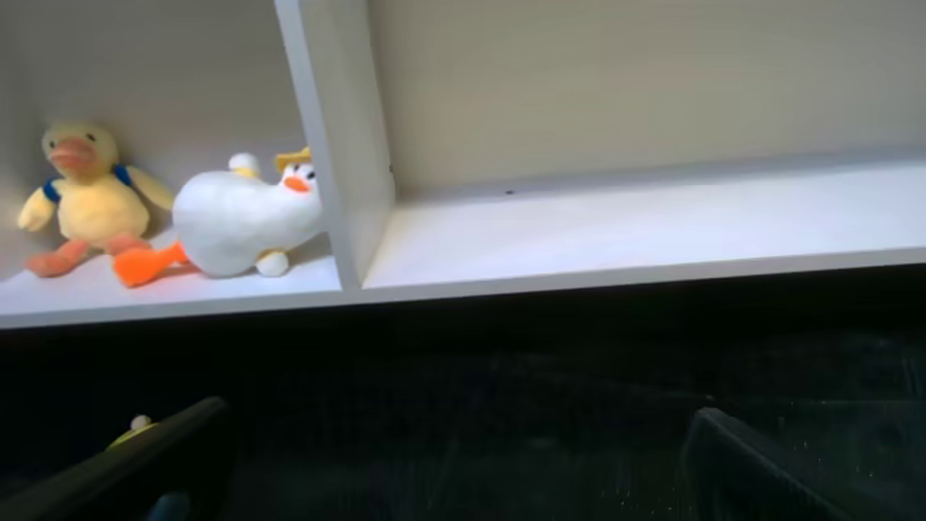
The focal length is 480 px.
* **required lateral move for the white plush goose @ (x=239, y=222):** left
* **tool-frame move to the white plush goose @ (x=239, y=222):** left: 6.2 inches; down: 2.2 inches; forward: 9.0 inches
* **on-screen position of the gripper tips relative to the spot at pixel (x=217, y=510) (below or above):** above
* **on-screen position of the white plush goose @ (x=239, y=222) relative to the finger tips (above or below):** above
